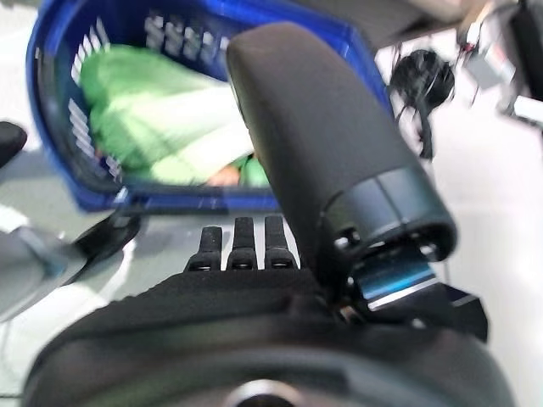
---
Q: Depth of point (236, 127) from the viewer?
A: 460 mm
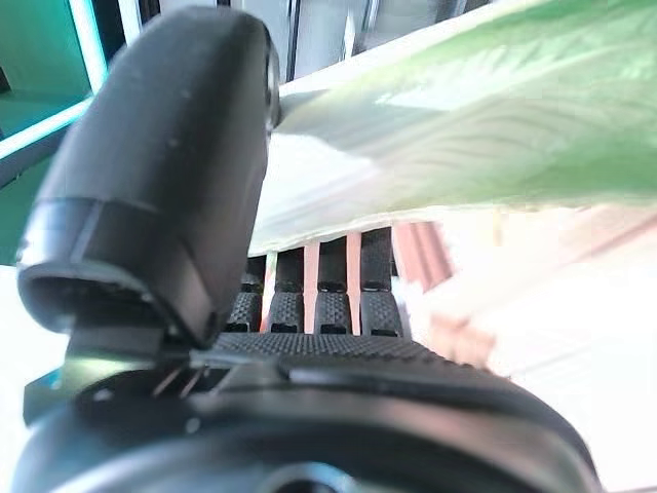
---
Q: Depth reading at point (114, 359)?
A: 53 mm
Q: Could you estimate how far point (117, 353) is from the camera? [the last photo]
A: 53 mm
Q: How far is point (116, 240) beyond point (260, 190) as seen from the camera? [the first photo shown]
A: 231 mm
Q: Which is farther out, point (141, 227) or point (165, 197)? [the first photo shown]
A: point (141, 227)
